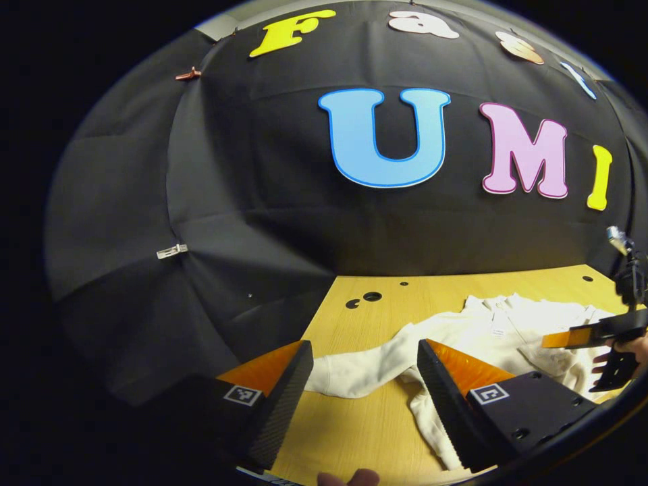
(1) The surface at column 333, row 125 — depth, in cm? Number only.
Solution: 48.0
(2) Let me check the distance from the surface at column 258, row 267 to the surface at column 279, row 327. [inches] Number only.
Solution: 10.0
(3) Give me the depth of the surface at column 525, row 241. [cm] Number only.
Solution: 47.6
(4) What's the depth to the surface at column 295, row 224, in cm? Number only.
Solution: 65.2
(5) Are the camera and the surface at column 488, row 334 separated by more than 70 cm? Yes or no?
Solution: no
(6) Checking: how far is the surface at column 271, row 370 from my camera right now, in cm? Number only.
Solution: 9.9
